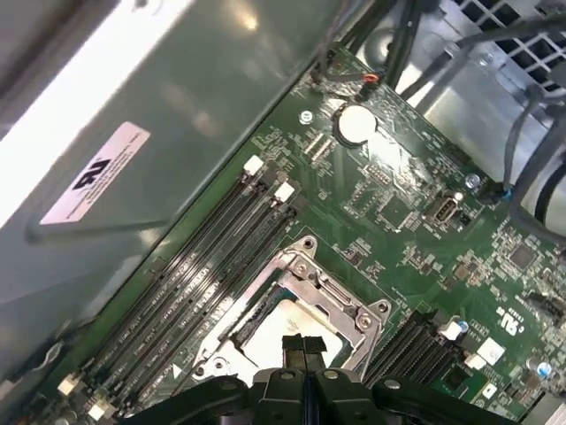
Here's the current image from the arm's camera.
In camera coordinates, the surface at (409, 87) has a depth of 21.3cm.
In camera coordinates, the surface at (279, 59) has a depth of 14.8cm.
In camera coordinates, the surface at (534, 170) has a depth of 15.6cm.
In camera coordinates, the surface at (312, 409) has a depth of 11.1cm.
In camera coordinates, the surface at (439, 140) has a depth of 20.1cm.
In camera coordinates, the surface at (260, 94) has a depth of 16.0cm.
